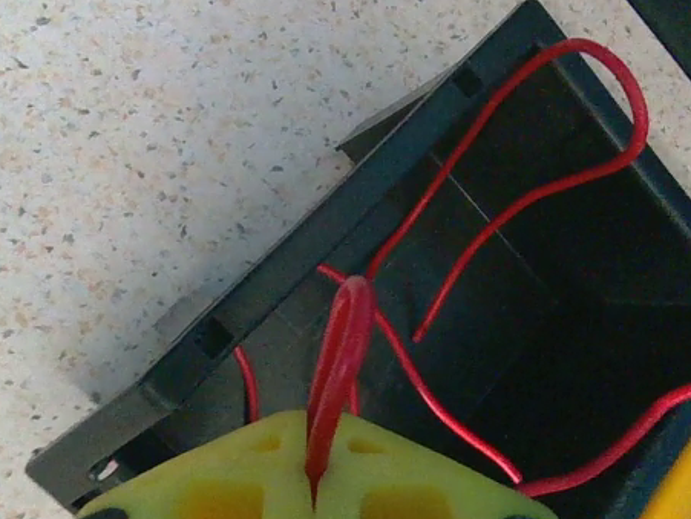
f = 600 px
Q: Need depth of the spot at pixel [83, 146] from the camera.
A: Looks like 7.5 in.
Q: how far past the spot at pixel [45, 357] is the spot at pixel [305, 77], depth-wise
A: I'd say 1.5 in.
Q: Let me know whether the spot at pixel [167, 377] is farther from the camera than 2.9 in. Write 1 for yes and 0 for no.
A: 1
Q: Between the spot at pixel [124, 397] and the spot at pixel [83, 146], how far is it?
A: 4.0 in
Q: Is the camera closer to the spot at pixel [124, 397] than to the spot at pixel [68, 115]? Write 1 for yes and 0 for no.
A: 1
